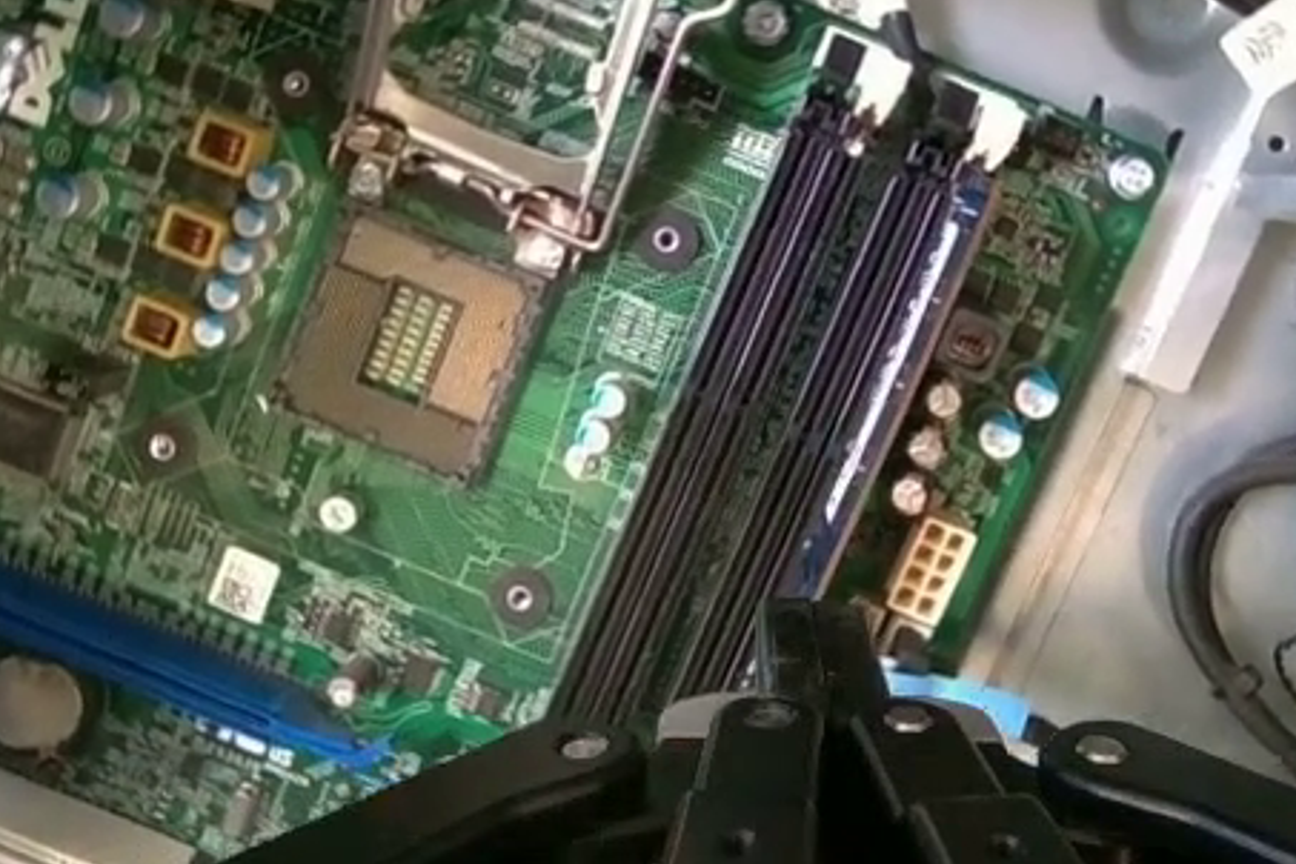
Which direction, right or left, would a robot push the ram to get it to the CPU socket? left
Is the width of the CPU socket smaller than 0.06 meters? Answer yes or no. yes
